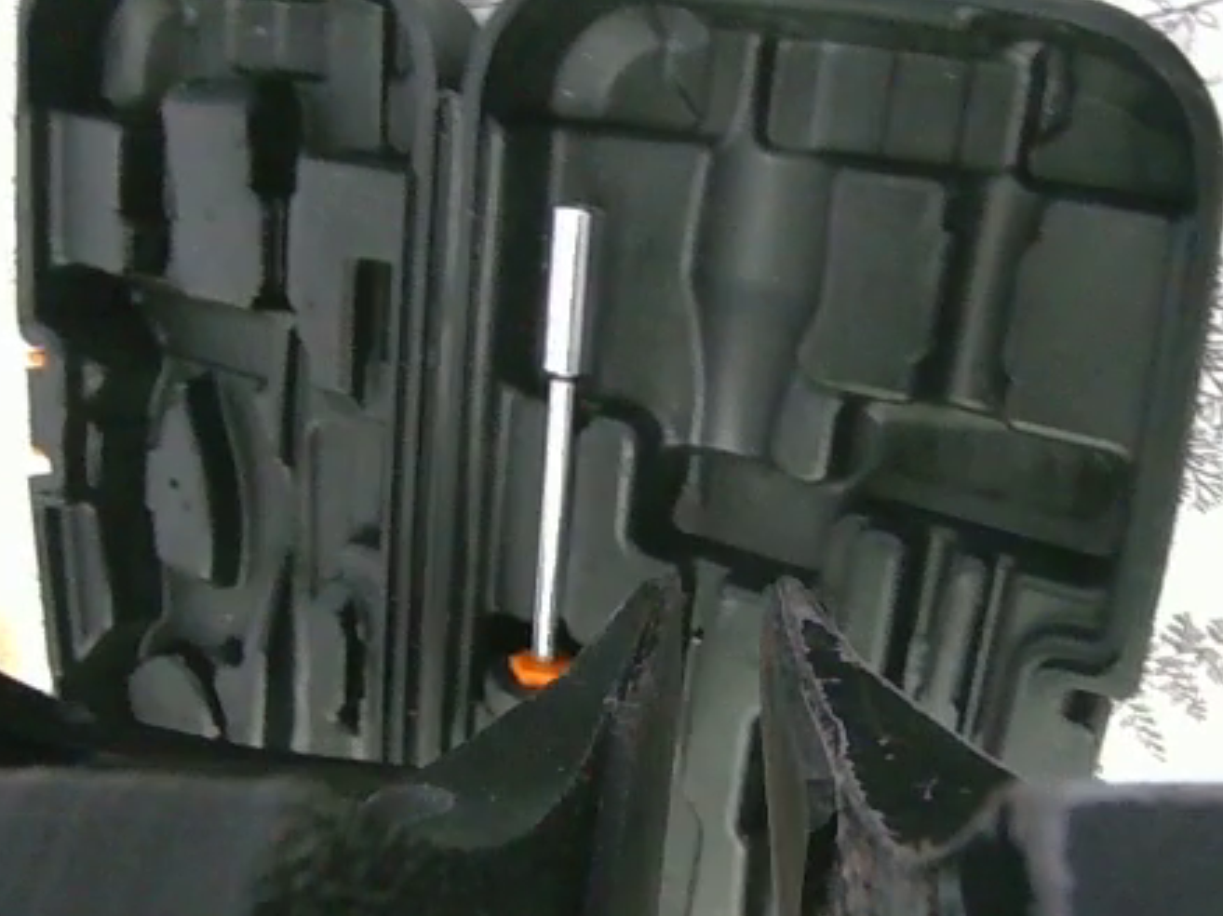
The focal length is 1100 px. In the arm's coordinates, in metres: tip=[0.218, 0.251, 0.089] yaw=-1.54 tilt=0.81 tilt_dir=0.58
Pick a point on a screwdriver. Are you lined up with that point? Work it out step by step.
Screwdriver: pixel (576, 238)
Spot straight below the gripper: (880, 509)
Offset right in the picture ~ -0.062 m
Offset up in the picture ~ 0.049 m
Picture right, in the arm's axes = (cos(yaw), sin(yaw)) = (cos(-1.54), sin(-1.54)) = (0.031, -1.000)
Picture up, in the arm's axes = (-sin(yaw), cos(yaw)) = (1.000, 0.031)
Move = offset right * picture right + offset up * picture up = -0.062 * (0.031, -1.000) + 0.049 * (1.000, 0.031) = (0.047, 0.064) m
Target = tip + move = (0.218, 0.251) + (0.047, 0.064) = (0.265, 0.315) m
Length of the move = sqrt(0.047**2 + 0.064**2) = 0.079 m
Lined up (within 0.02 m)? 0.079 >= 0.02, so no
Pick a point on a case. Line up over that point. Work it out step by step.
Case: pixel (911, 230)
Spot straight below the gripper: (880, 509)
Offset right in the picture ~ 0.004 m
Offset up in the picture ~ 0.050 m
Picture right, in the arm's axes = (cos(yaw), sin(yaw)) = (cos(-1.54), sin(-1.54)) = (0.031, -1.000)
Picture up, in the arm's axes = (-sin(yaw), cos(yaw)) = (1.000, 0.031)
Move = offset right * picture right + offset up * picture up = 0.004 * (0.031, -1.000) + 0.050 * (1.000, 0.031) = (0.050, -0.002) m
Target = tip + move = (0.218, 0.251) + (0.050, -0.002) = (0.268, 0.249) m
Length of the move = sqrt(0.050**2 + (-0.002)**2) = 0.050 m
Lined up before moving (within 0.02 m)? 0.050 >= 0.02, so no
